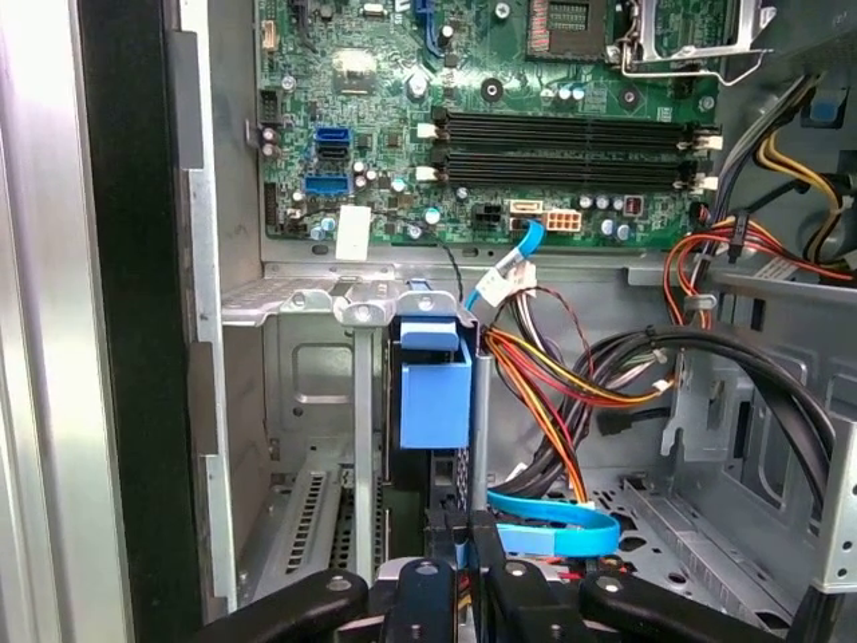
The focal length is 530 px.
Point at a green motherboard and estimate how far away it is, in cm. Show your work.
Position in the image: (450, 117)
Edge pixels: (260, 123), (711, 123)
Span in pixels = 711 − 260 = 451 px
Actual span ≈ 24.1 cm
Distance = focal length × actual span / span in pixels = 530 × 24.1 / 451 = 28.3 cm
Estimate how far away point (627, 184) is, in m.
0.286
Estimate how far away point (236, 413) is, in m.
0.244
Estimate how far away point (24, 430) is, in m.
0.130
